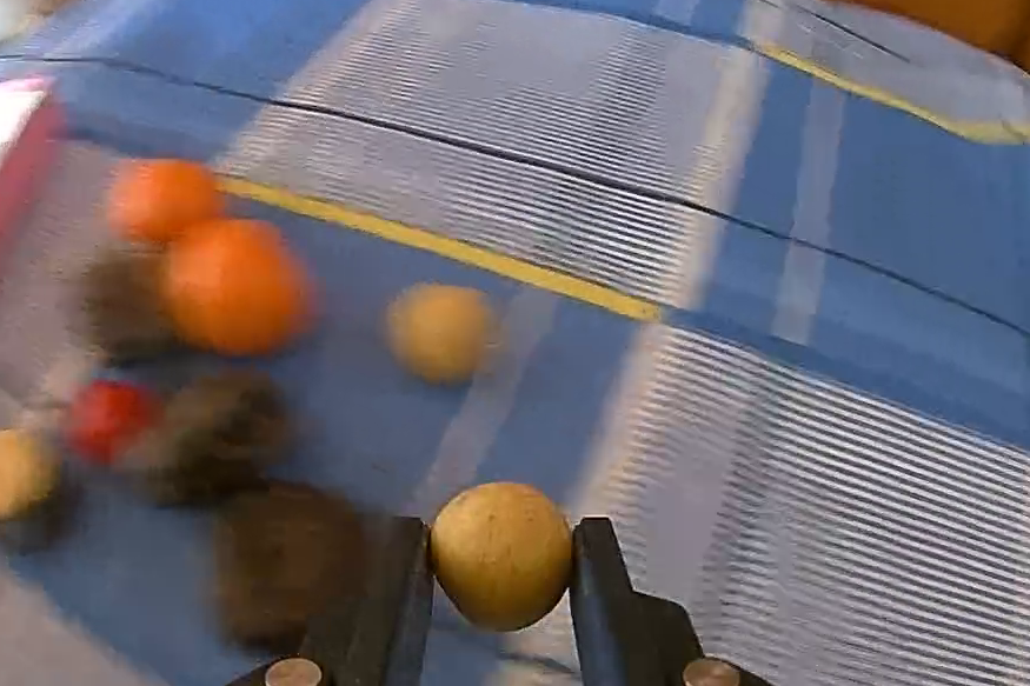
depth reading for the small tan round fruit at 498,540 (m) = 0.11
object width the small tan round fruit at 498,540 (m) = 0.02
the small tan round fruit at 498,540 to the cherry tomato at 112,413 straight line (m) = 0.14
the cherry tomato at 112,413 depth estimate (m) = 0.19
